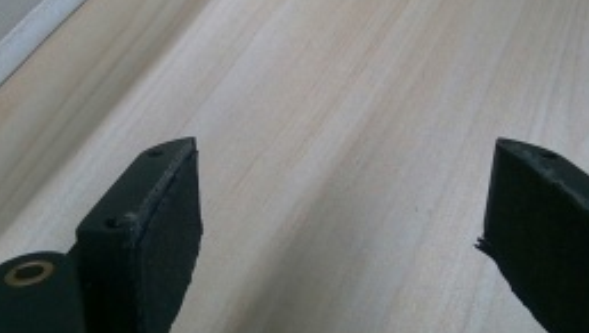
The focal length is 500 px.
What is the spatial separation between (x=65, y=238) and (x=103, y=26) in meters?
0.075

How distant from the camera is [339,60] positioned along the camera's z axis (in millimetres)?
179

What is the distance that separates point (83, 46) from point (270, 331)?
11.2cm

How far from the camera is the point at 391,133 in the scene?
171 millimetres

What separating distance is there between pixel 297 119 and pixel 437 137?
49 mm

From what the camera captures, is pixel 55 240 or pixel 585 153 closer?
pixel 55 240

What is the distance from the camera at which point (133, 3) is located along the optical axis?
17.6 cm

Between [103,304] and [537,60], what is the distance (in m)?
0.181

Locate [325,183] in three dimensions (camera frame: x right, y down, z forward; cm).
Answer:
(1.0, 0.5, 16.2)

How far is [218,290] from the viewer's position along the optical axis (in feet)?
0.483

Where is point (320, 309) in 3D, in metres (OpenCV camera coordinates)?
(0.008, 0.042, 0.149)

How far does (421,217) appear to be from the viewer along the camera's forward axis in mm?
162

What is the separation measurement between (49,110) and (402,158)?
11.7cm

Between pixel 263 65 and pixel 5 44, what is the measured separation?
83 millimetres

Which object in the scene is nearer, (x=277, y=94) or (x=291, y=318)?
(x=291, y=318)

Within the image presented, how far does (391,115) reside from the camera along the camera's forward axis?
174mm

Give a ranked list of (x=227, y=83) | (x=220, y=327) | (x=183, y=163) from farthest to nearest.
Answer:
(x=227, y=83), (x=220, y=327), (x=183, y=163)

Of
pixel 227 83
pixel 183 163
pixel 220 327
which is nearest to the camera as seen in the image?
pixel 183 163

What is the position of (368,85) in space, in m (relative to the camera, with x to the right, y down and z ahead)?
(0.027, -0.029, 0.177)

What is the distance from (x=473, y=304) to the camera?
155mm

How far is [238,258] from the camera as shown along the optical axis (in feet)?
0.495

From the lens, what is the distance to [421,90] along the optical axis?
0.586ft
